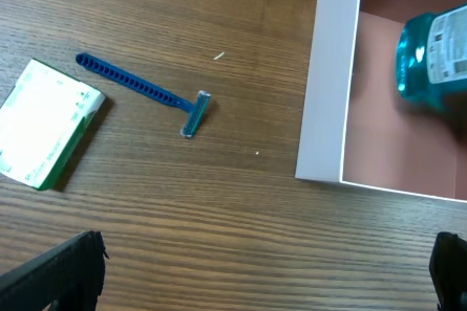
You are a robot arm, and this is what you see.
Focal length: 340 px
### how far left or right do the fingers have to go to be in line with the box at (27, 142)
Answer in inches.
About 7.0 in to the left.

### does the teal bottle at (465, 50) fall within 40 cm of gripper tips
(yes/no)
Yes.

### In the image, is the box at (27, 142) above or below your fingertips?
In the image, the box at (27, 142) is above the fingertips.

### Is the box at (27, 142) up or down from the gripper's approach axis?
It's down in the gripper's frame.

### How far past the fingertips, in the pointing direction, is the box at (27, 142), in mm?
149 mm ahead.

